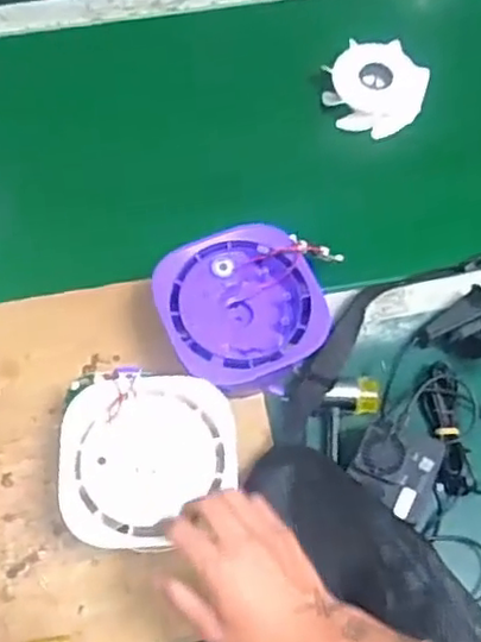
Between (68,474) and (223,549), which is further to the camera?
(68,474)

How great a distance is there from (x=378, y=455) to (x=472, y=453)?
10.9 centimetres

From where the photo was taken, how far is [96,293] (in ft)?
2.46

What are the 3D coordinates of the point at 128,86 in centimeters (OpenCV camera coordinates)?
(-14.2, -29.7, 98.3)

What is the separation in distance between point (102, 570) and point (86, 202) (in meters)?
0.54

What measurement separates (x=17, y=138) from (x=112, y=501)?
1.886ft

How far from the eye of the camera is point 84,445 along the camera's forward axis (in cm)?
60.7

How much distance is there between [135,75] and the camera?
97.8 cm

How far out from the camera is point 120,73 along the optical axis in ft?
3.19

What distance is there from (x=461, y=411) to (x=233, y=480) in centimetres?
24.9

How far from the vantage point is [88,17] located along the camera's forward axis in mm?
940

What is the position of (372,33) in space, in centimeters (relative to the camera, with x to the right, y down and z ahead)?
(18.4, -39.9, 109.1)

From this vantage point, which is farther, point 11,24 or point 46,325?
point 11,24

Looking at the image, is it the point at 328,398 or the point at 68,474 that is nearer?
the point at 68,474

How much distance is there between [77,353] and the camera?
29.16 inches

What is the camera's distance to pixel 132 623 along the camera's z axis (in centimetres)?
63.6

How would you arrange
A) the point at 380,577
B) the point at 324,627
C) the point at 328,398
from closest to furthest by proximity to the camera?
the point at 324,627 < the point at 380,577 < the point at 328,398

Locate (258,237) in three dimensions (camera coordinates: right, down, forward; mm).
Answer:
(16, -76, 701)

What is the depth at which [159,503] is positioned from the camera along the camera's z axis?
0.60m

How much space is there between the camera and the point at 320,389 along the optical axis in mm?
711

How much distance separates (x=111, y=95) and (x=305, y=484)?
593 mm

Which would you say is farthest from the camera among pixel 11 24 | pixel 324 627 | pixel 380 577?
pixel 11 24

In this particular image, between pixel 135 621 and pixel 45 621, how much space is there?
79mm
